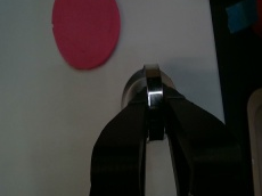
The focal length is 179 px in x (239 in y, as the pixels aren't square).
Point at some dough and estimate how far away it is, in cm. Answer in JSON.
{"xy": [88, 23], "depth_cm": 20.6}
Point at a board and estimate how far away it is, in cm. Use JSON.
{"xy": [158, 9], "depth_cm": 21.3}
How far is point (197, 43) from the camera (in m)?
0.21
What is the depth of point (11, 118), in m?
0.21
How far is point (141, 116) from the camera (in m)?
0.10
